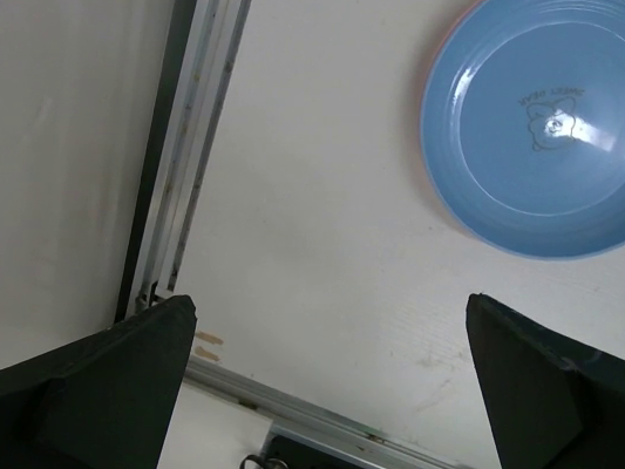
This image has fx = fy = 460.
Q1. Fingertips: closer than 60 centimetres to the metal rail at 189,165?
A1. Yes.

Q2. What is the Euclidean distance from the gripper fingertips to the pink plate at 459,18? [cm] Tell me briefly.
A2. From the fingertips, the distance to the pink plate at 459,18 comes to 27.9 centimetres.

